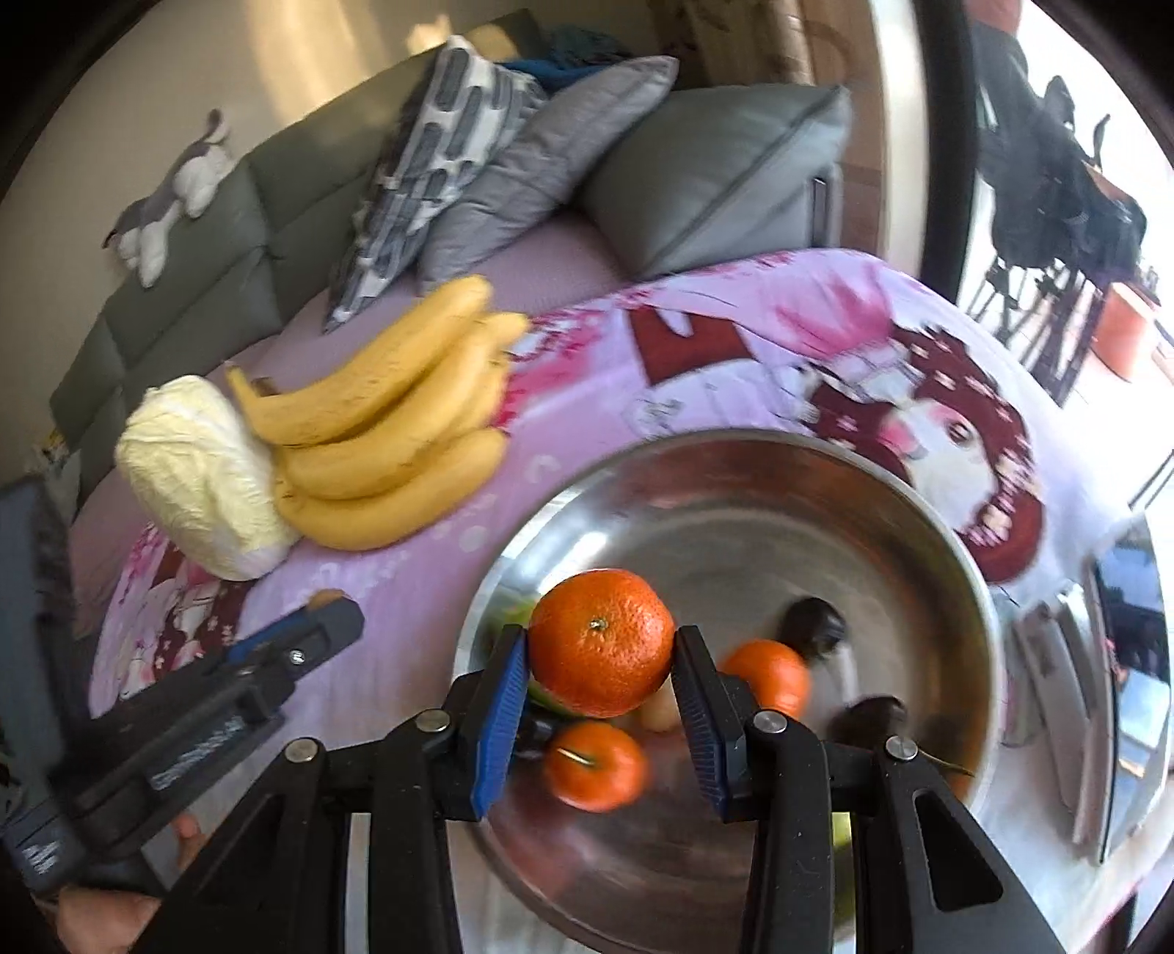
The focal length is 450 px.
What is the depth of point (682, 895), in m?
0.13
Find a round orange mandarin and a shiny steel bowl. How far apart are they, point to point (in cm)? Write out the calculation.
Round orange mandarin: pixel (599, 641), depth ≈ 10.7 cm
Shiny steel bowl: pixel (953, 558), depth ≈ 14.7 cm
Difference in the image plane ≈ 15.2 cm
Depth difference = 14.7 - 10.7 = 4.0 cm
Distance = √(difference in the image plane² + depth difference²) = √(15.2² + 4.0²) = 15.7 cm
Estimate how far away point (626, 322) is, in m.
0.35
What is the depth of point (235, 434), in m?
0.22
